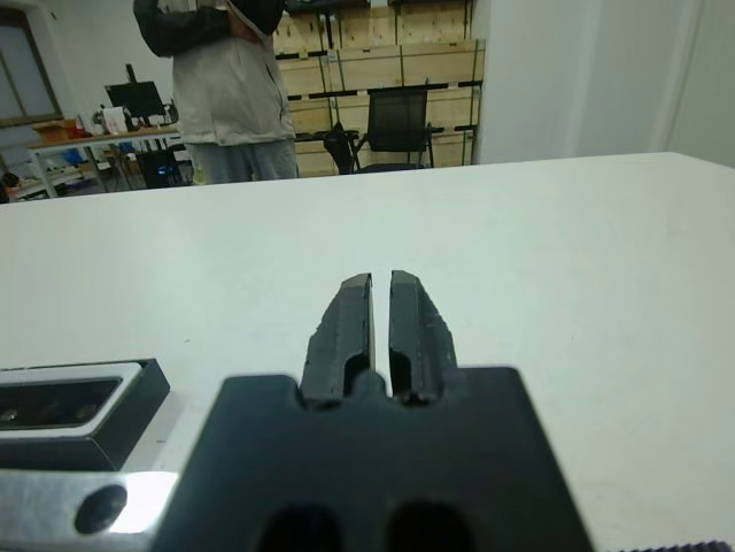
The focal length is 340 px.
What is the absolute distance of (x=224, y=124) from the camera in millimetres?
1213

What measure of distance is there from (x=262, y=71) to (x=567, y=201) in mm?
1233

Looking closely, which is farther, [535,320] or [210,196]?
[210,196]

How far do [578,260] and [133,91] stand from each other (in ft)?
12.678

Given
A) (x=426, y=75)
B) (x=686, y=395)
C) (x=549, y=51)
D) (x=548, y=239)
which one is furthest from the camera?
(x=426, y=75)

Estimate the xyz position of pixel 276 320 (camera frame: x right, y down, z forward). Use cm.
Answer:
(-6.9, 1.7, 22.9)

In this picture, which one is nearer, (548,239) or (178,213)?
(548,239)

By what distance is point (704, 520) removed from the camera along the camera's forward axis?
0.343ft

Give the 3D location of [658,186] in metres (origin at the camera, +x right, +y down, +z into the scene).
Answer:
(0.366, -0.142, 0.442)

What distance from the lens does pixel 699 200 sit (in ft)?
1.273

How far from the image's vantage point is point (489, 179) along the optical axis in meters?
0.527

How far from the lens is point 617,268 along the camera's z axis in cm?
26.2

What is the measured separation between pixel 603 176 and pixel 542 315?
0.416 meters

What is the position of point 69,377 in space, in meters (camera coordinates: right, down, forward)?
(-0.145, 0.039, 0.157)

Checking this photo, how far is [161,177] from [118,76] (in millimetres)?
1028

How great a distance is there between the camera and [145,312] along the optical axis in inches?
9.82

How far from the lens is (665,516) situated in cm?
10.8

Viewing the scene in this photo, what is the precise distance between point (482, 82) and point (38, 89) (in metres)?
4.880

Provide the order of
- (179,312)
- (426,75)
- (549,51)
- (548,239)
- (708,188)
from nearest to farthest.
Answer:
(179,312)
(548,239)
(708,188)
(549,51)
(426,75)

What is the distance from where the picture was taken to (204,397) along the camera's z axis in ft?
0.561

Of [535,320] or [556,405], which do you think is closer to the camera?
[556,405]

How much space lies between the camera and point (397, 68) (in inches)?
93.38

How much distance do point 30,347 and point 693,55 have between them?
8.787ft
